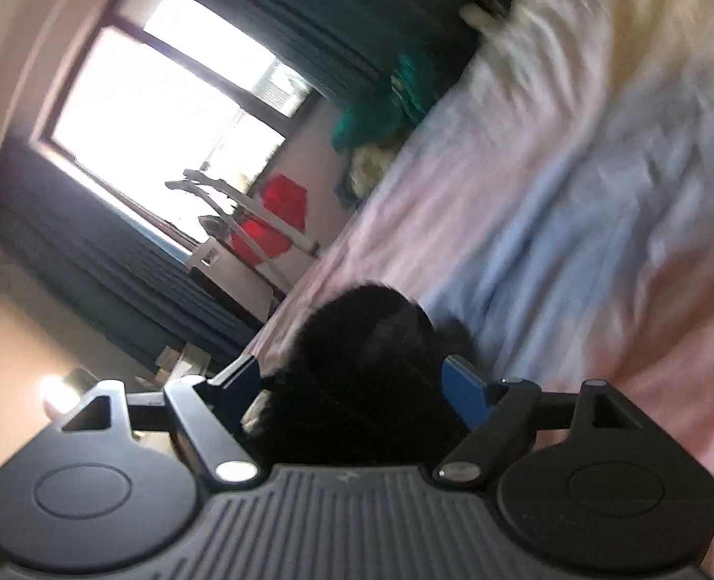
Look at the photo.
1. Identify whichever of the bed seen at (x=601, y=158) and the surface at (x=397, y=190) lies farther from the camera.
the surface at (x=397, y=190)
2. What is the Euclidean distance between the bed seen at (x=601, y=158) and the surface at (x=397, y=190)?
1.3 ft
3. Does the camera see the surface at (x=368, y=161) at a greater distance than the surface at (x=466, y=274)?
yep
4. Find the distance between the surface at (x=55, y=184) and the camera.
5.5 ft
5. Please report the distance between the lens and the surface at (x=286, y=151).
5.9 ft
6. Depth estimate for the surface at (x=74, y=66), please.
4.9 ft
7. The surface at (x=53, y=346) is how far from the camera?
5.7 ft
